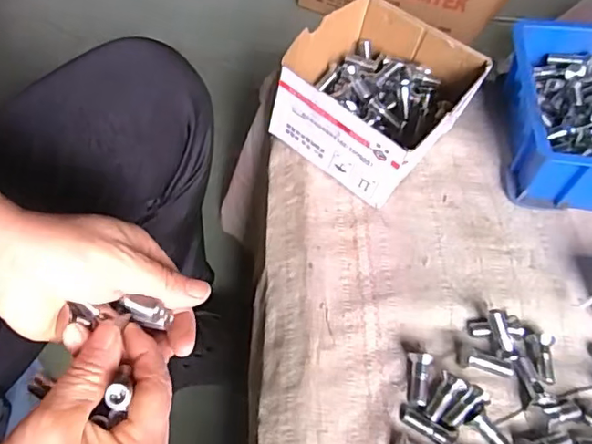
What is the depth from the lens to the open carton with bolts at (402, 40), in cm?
50.3
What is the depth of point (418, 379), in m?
0.383
